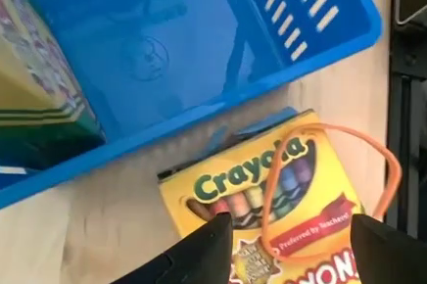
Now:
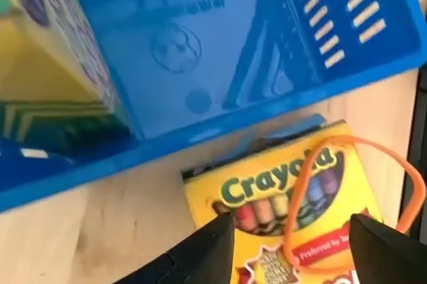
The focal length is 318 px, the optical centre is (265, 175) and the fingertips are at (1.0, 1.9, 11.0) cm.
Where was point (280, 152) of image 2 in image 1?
[250, 146]
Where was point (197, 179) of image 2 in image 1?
[169, 179]
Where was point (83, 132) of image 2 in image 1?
[52, 143]
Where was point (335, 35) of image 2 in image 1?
[296, 28]
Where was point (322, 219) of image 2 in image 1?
[299, 208]
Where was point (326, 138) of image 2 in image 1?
[295, 128]
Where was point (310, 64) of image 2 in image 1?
[278, 58]
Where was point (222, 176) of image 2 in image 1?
[194, 174]
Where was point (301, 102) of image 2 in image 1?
[266, 88]
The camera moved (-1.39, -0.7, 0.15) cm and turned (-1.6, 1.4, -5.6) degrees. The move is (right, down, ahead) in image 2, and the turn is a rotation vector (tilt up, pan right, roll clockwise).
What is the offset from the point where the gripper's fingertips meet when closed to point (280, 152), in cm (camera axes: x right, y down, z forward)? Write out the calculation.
Match in image 1: (250, 146)
Lens distortion: small
Corrected for the turn = (250, 146) rotated by (1.6, -1.4, 5.6) degrees = (246, 135)
Disparity in x = 246 - 280 = -34 px
Pixels from centre = 246 - 265 = -19 px
Depth = (focal length × move right - pixels from centre × move ahead) / disparity = (318 × (-1.39) - (-19) × 0.15) / (-34) = (-442.02 - (-2.85)) / (-34) = -439.17 / (-34) = 12.9 cm
Right of the camera = (x - centre x) × depth / focal length = (280 - 265) × 12.9 / 318 = 0.6 cm
Down from the camera = (y - centre y) × depth / focal length = (152 - 175) × 12.9 / 318 = -0.9 cm
From the fingertips = (right, down, depth) - fingertips = (0.6, -0.9, 12.9) - (1.0, 1.9, 11.0) = (-0.4, -2.8, 1.9) cm
Between the fingers? no
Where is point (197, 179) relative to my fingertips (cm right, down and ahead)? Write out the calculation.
Match in image 1: (169, 179)
Lens distortion: small
Corrected for the turn = (169, 179) rotated by (1.6, -1.4, 5.6) degrees = (161, 160)
Disparity in x = 161 - 197 = -36 px
Pixels from centre = 161 - 265 = -104 px
Depth = (focal length × move right - pixels from centre × move ahead) / disparity = (318 × (-1.39) - (-104) × 0.15) / (-36) = (-442.02 - (-15.6)) / (-36) = -426.42 / (-36) = 11.8 cm
Right of the camera = (x - centre x) × depth / focal length = (197 - 265) × 11.8 / 318 = -2.5 cm
Down from the camera = (y - centre y) × depth / focal length = (179 - 175) × 11.8 / 318 = 0.1 cm
From the fingertips = (right, down, depth) - fingertips = (-2.5, 0.1, 11.8) - (1.0, 1.9, 11.0) = (-3.5, -1.8, 0.8) cm
Between the fingers? maybe
